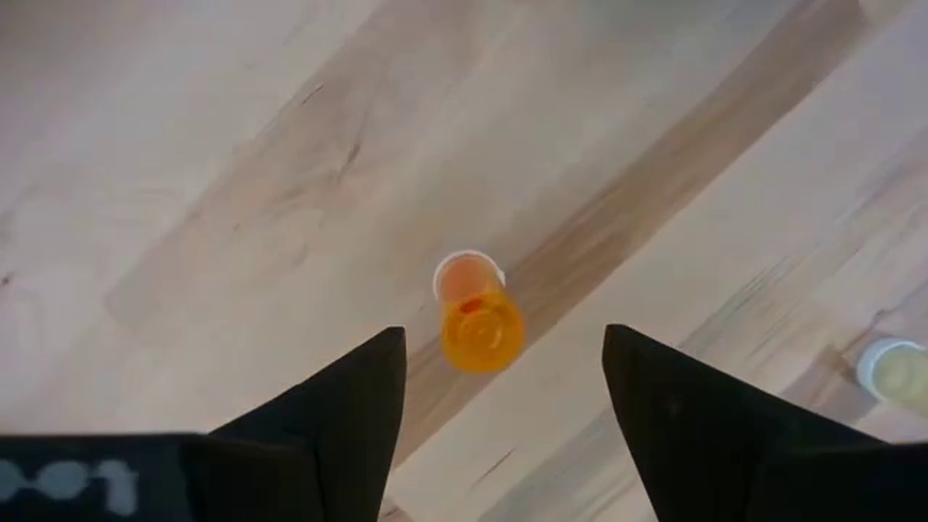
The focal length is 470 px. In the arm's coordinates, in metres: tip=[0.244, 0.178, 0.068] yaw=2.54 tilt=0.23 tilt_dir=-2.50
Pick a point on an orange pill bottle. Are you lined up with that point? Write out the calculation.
Orange pill bottle: at (479, 322)
Going straight down, the gripper lands at: (500, 329)
Gap right in the picture: about -0.006 m
Gap up in the picture: about 0.001 m
Picture right, in the arm's axes = (cos(yaw), sin(yaw)) = (cos(2.54), sin(2.54)) = (-0.824, 0.566)
Picture up, in the arm's axes = (-sin(yaw), cos(yaw)) = (-0.566, -0.824)
Move = gap right * picture right + gap up * picture up = -0.006 * (-0.824, 0.566) + 0.001 * (-0.566, -0.824) = (0.004, -0.004) m
New position = tip + move = (0.244, 0.178) + (0.004, -0.004) = (0.248, 0.174) m
Length of the move = sqrt(0.004^2 + (-0.004)^2) = 0.006 m
Lined up (within 0.02 m)? 0.006 < 0.02, so yes
